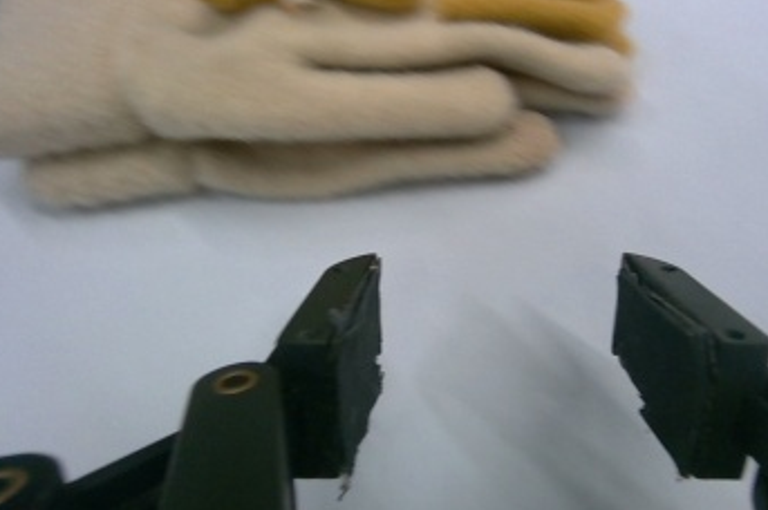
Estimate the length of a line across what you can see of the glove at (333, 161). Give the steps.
True span ~ 16.5 cm
Edge pixels: (28, 184), (557, 145)
Span in the image = sqrt((557 - 28)**2 + (184 - 145)**2) = 530 px
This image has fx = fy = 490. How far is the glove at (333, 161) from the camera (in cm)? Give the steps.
Distance = focal length * true span / span in the image = 490 * 16.5 / 530 = 15.3 cm
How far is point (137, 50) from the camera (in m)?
0.14
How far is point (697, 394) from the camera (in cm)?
6.9
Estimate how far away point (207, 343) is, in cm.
12.9
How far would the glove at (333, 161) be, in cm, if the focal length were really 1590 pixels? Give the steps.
Distance = focal length * true span / span in the image = 1590 * 16.5 / 530 = 49.5 cm
